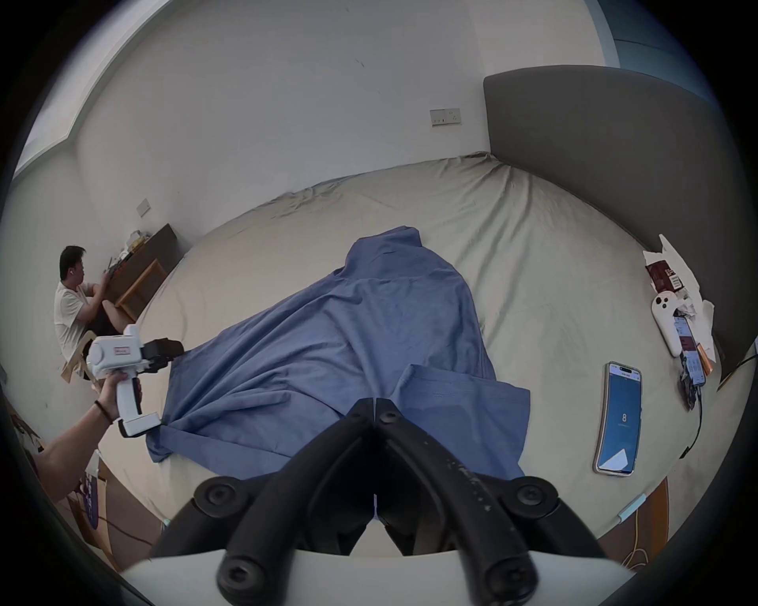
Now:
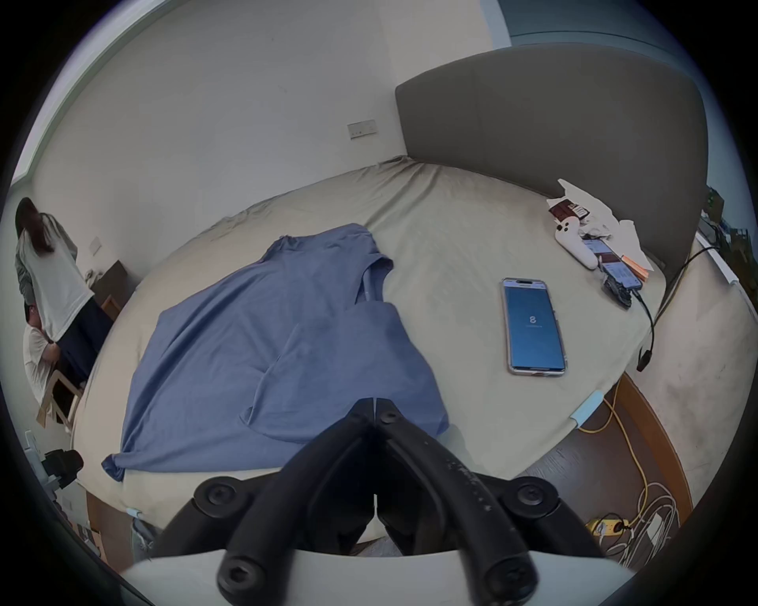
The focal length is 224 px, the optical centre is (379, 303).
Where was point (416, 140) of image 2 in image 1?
[502, 139]
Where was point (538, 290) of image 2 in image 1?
[634, 381]
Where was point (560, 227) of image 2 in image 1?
[659, 301]
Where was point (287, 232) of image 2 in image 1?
[365, 230]
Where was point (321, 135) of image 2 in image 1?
[400, 117]
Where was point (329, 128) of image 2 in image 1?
[409, 111]
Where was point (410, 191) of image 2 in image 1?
[508, 206]
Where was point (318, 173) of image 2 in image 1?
[393, 158]
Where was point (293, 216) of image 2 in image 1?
[370, 208]
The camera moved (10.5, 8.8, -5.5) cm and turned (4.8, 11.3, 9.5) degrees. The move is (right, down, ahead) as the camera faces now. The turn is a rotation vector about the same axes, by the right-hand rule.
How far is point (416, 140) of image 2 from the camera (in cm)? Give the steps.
Same point in image 1: (502, 139)
Lens distortion: too large to triangulate
Depth ≈ 104.7 cm
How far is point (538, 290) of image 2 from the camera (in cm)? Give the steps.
Same point in image 1: (634, 381)
Lens distortion: too large to triangulate
Depth ≈ 27.5 cm
